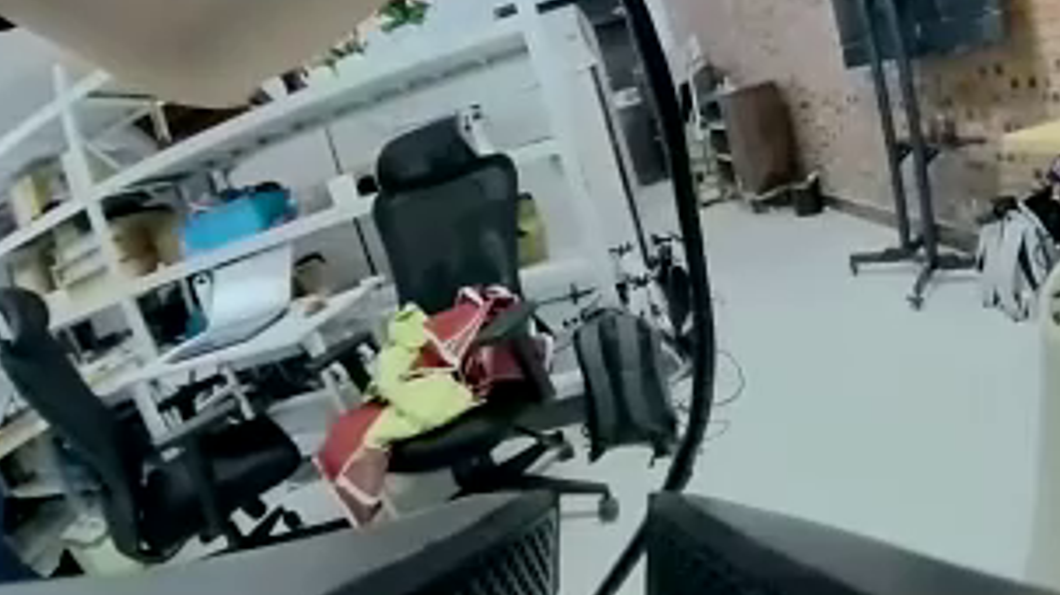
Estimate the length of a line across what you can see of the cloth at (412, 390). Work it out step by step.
True size ≈ 65.3 cm
Edge pixels: (324, 475), (511, 297)
Size in the image = √((511 - 324)² + (475 - 297)²) = 258 px
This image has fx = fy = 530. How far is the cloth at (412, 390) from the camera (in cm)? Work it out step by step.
Distance = focal length · true size / size in the image = 530 · 65.3 / 258 = 134.1 cm
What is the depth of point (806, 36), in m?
3.187
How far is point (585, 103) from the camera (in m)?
3.027
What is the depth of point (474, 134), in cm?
152.2
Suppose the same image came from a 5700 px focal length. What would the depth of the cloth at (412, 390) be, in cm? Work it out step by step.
Distance = focal length · true size / size in the image = 5700 · 65.3 / 258 = 1442.7 cm
